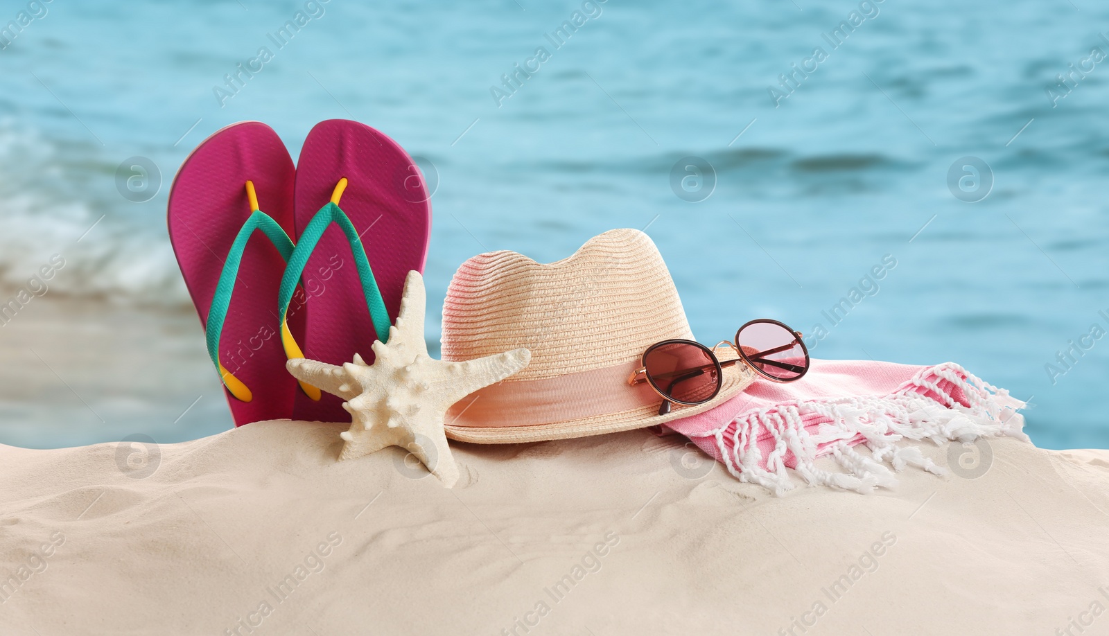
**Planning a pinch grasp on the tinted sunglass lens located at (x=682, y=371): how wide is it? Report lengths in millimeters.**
59 millimeters

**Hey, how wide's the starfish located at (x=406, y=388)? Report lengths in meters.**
0.161 meters

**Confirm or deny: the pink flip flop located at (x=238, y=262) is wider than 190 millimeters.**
nope

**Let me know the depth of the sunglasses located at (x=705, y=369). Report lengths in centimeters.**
64.5 centimeters

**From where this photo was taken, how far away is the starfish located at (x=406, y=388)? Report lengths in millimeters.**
604 millimeters

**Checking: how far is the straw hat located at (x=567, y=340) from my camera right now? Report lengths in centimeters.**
64.1 centimeters

